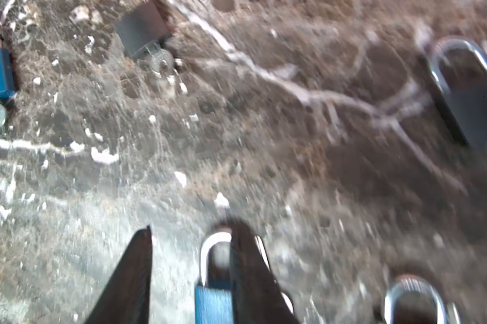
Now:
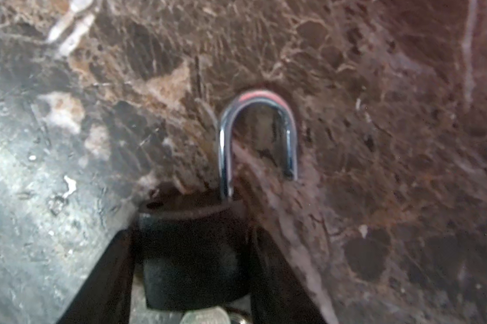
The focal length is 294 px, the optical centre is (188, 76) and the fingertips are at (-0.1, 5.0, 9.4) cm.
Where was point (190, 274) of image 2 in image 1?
[136, 32]
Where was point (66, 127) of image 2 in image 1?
[83, 18]
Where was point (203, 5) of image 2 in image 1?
out of view
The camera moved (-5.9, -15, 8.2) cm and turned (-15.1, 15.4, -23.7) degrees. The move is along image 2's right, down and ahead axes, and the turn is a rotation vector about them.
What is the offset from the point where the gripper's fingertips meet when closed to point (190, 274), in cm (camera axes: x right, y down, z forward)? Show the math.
In image 1: (136, 32)
Lens distortion: small
Without the rotation = (136, 32) rotated by (15.1, -15.4, 23.7) degrees = (86, -97)
Parallax in y = -97 − 274 = -371 px
Pixels from centre = -97 − 76 = -173 px
Depth = (focal length × move down − pixels from centre × move ahead) / parallax = (294 × (-15) − (-173) × 8.2) / (-371) = (-4410 − (-1418.6)) / (-371) = -2991.4 / (-371) = 8.1 cm
Right of the camera ≈ 0.1 cm
Down from the camera ≈ 5.1 cm
From the fingertips = (right, down, depth) − fingertips = (0.1, 5.1, 8.1) − (-0.1, 5.0, 9.4) = (0.2, 0.1, -1.3) cm
Between the fingers? yes
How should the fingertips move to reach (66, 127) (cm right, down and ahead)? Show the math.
In image 1: (83, 18)
Lens distortion: small
Without the rotation = (83, 18) rotated by (15.1, -15.4, 23.7) degrees = (25, -152)
Parallax in y = -152 − 127 = -279 px
Pixels from centre = -152 − 76 = -228 px
Depth = (focal length × move down − pixels from centre × move ahead) / parallax = (294 × (-15) − (-228) × 8.2) / (-279) = (-4410 − (-1869.6)) / (-279) = -2540.4 / (-279) = 9.1 cm
Right of the camera = (x − centre x) × depth / focal length = (66 − 188) × 9.1 / 294 = -3.8 cm
Down from the camera = (y − centre y) × depth / focal length = (127 − 76) × 9.1 / 294 = 1.6 cm
From the fingertips = (right, down, depth) − fingertips = (-3.8, 1.6, 9.1) − (-0.1, 5.0, 9.4) = (-3.7, -3.4, -0.3) cm
Between the fingers? no
